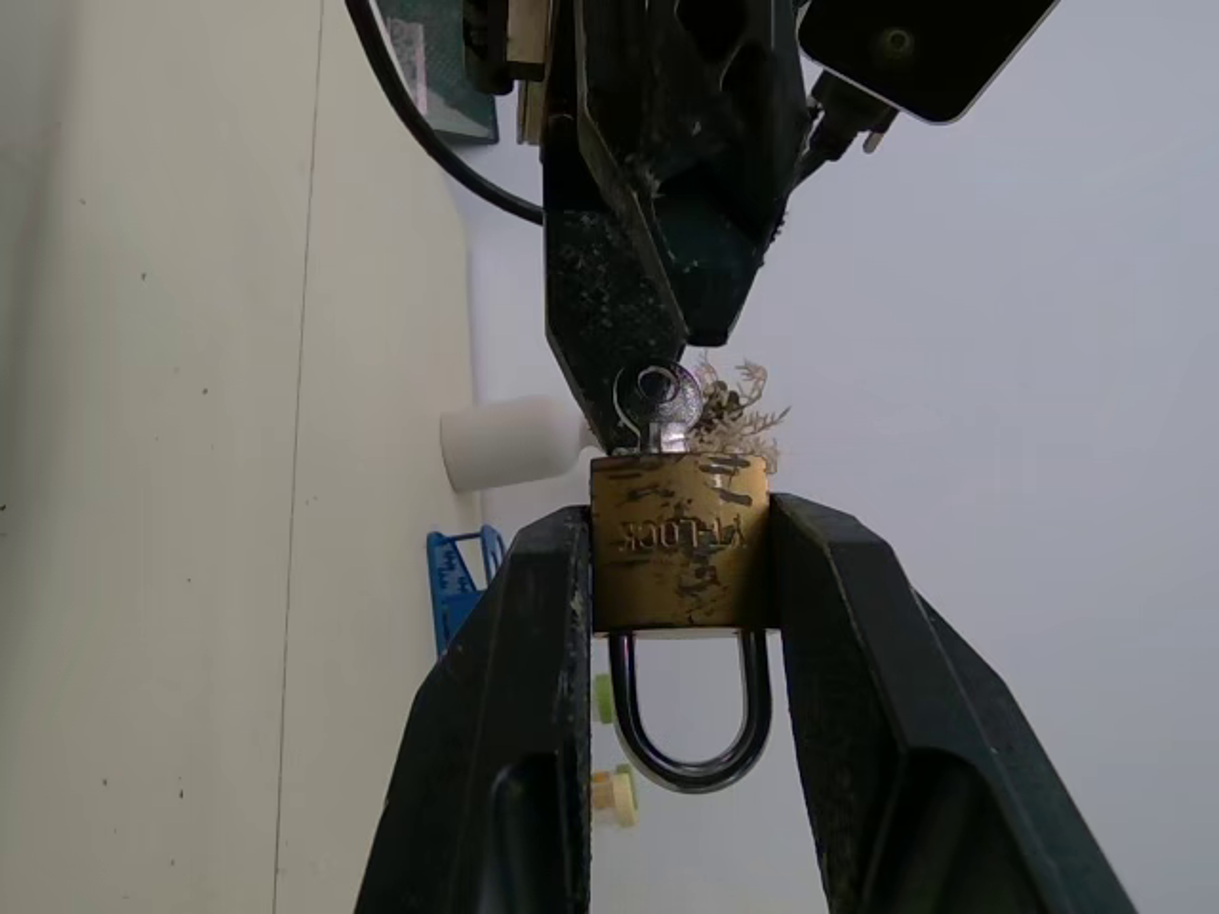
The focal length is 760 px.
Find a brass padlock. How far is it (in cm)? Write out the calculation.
Position in the image: (679, 518)
Endpoints: (677, 454), (683, 627)
Apparent span = sqrt((683 - 677)**2 + (627 - 454)**2) = 173 px
Actual span ~ 2.2 cm
Distance from the camera = focal length * actual span / apparent span = 760 * 2.2 / 173 = 9.7 cm
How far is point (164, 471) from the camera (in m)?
0.244
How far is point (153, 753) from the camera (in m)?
0.216
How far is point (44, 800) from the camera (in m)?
0.177
